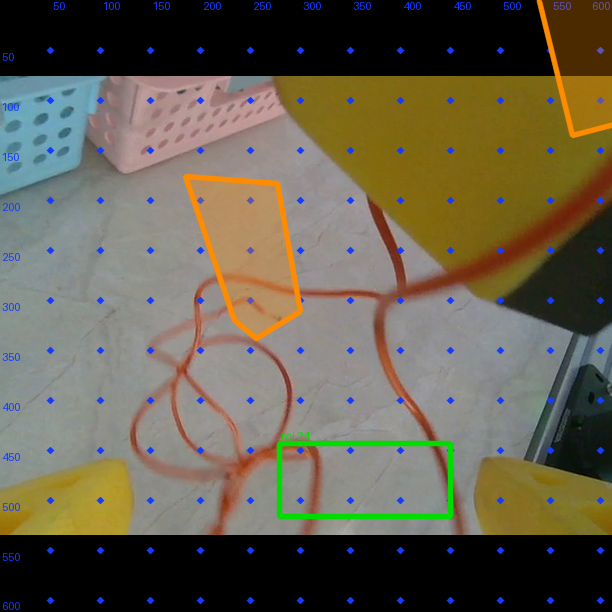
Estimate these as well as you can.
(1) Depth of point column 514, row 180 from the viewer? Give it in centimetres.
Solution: 4 cm.
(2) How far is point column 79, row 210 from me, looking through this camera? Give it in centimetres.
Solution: 27 cm.
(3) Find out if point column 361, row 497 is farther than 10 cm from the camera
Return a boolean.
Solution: True
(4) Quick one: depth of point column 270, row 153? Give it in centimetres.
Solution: 38 cm.
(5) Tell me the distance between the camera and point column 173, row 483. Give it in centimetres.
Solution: 23 cm.
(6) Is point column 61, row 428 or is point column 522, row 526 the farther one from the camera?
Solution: Point column 61, row 428.
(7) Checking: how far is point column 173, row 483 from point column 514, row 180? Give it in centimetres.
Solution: 23 cm.
